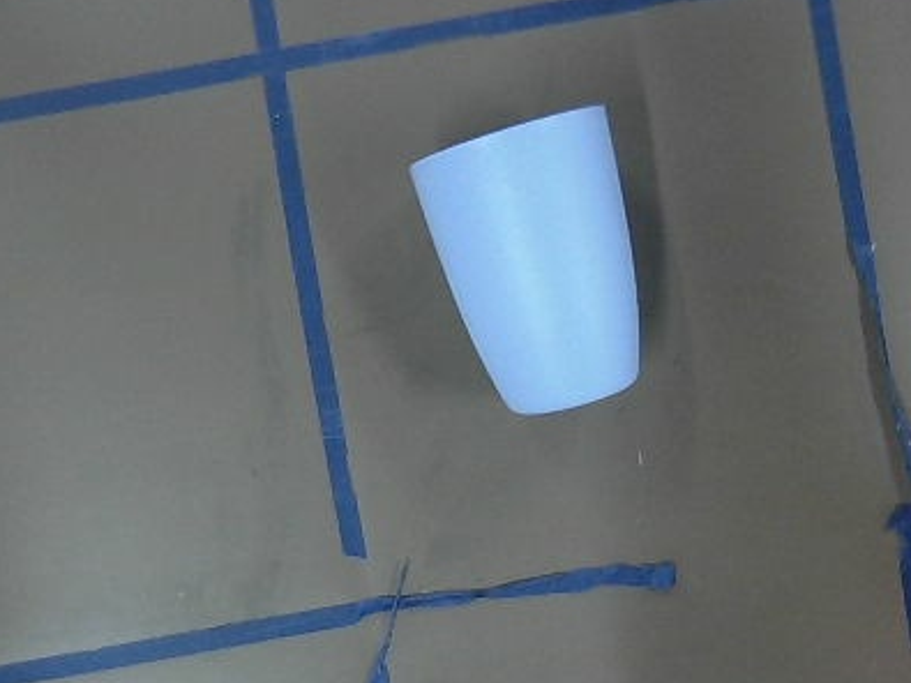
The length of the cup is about 10.4 cm.
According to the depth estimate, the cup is 39.0 cm from the camera.
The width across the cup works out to 6.8 cm.
